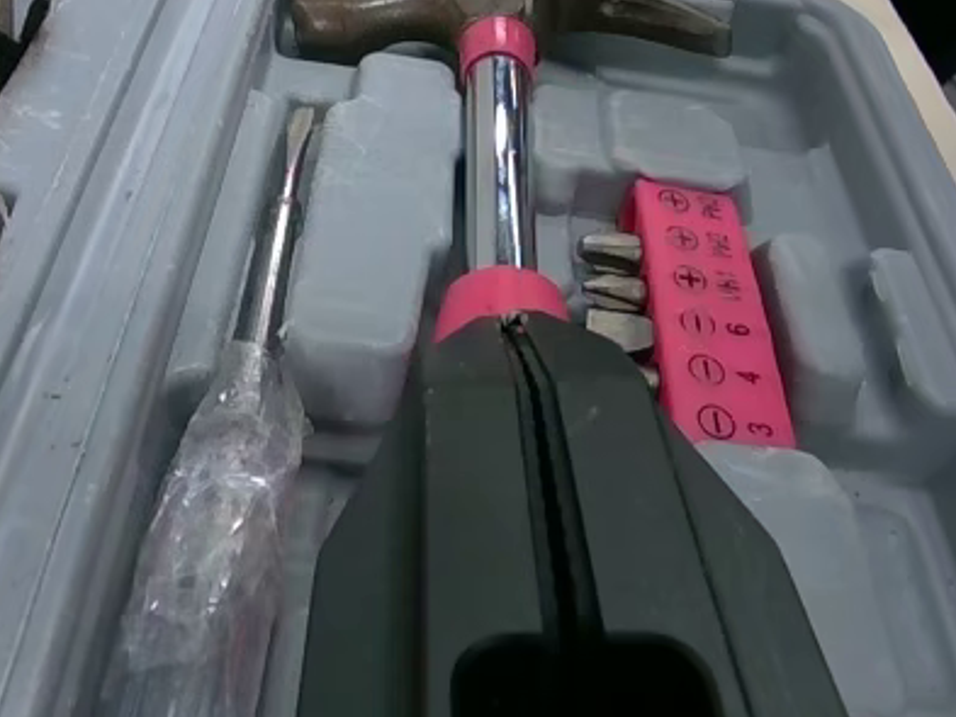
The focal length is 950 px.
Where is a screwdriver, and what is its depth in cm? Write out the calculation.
Location: (200, 616)
Edge pixels: (166, 471), (285, 492)
Size in pixels = √((285 - 166)² + (492 - 471)²) = 121 px
Physical size ≈ 1.3 cm
Depth = focal length × physical size / size in pixels = 950 × 1.3 / 121 = 10.2 cm
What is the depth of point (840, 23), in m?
0.181
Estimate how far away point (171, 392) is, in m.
0.110
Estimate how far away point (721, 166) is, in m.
0.148
